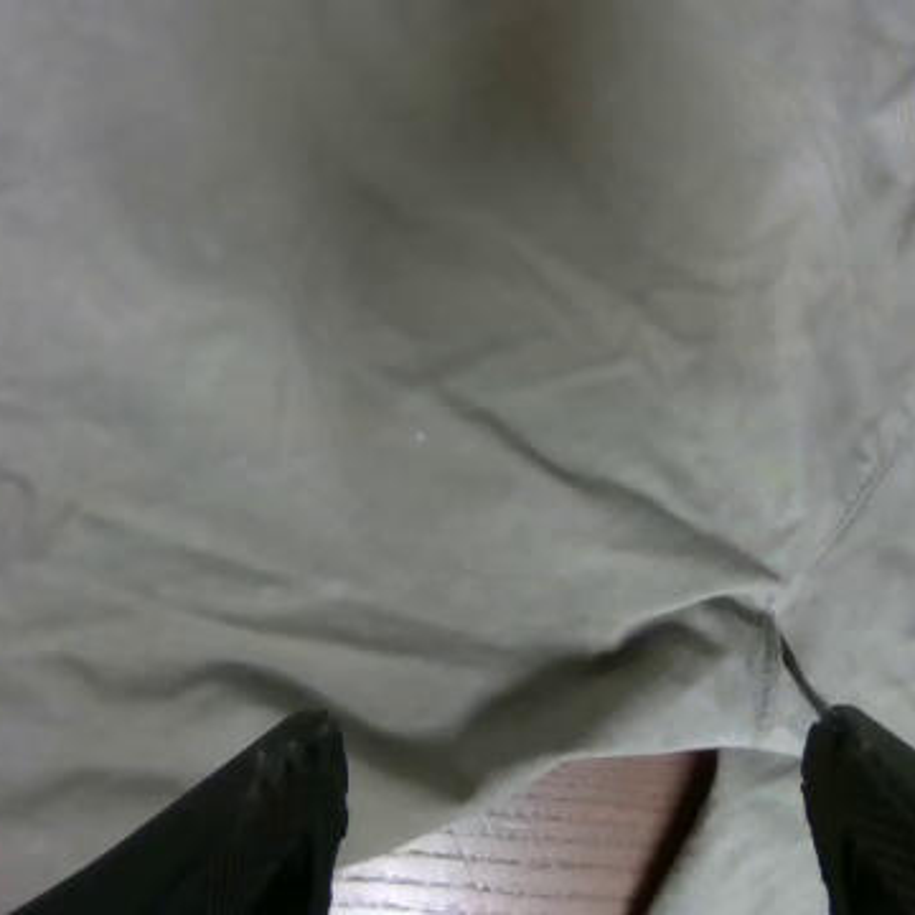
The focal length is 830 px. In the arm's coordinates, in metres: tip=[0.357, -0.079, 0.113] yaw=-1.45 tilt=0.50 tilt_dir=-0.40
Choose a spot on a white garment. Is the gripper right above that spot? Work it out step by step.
White garment: at (382, 352)
Where the gripper would land: (449, 576)
Offset right in the picture ≈ -0.017 m
Offset up in the picture ≈ 0.057 m
Picture right, in the arm's axes = (cos(yaw), sin(yaw)) = (cos(-1.45), sin(-1.45)) = (0.121, -0.993)
Picture up, in the arm's axes = (-sin(yaw), cos(yaw)) = (0.993, 0.121)
Move = offset right × picture right + offset up × picture up = -0.017 × (0.121, -0.993) + 0.057 × (0.993, 0.121) = (0.055, 0.024) m
Target = tip + move = (0.357, -0.079) + (0.055, 0.024) = (0.412, -0.055) m
Distance to move = √(0.055² + 0.024²) = 0.060 m
Lined up (within 0.02 m)? 0.060 ≥ 0.02, so no
